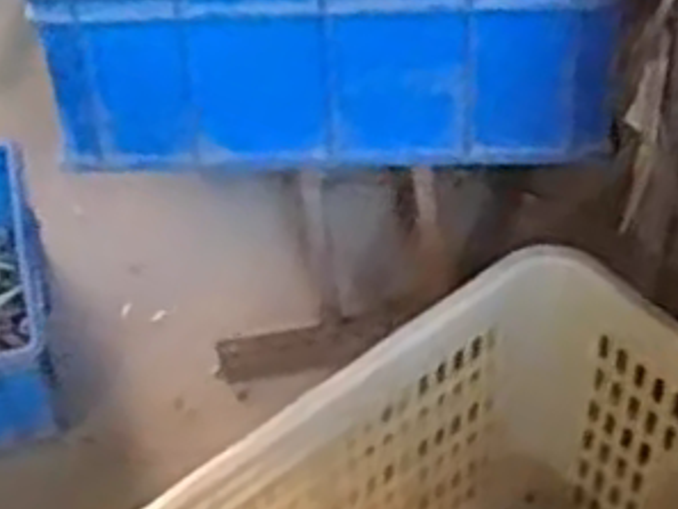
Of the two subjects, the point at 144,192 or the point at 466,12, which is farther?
the point at 144,192

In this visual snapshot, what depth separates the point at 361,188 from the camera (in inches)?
54.71

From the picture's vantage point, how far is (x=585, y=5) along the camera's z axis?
87.1 cm

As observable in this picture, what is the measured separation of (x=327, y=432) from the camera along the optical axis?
0.89 m

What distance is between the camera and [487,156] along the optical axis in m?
0.94

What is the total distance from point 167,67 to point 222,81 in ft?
0.12

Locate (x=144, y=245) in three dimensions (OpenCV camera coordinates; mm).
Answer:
(-192, -9, 1351)

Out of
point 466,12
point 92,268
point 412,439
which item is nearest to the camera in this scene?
point 466,12

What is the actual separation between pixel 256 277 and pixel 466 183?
9.44 inches

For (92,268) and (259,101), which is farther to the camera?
(92,268)

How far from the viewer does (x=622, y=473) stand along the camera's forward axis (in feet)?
3.38

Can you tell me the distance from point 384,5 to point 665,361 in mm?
305

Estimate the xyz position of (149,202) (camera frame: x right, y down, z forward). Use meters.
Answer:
(-0.188, -0.052, 1.354)

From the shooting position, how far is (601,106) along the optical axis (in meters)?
0.91

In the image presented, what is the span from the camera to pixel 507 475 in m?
1.16

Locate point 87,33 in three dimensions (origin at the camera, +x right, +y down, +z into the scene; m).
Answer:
(-0.165, -0.145, 0.893)

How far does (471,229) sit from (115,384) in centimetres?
37.4

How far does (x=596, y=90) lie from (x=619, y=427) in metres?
0.26

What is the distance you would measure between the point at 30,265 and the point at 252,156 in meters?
0.29

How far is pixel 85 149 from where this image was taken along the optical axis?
0.95 m

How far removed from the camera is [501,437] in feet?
3.85

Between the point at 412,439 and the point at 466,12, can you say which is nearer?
the point at 466,12

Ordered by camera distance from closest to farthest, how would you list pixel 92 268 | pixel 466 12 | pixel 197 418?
pixel 466 12 < pixel 197 418 < pixel 92 268
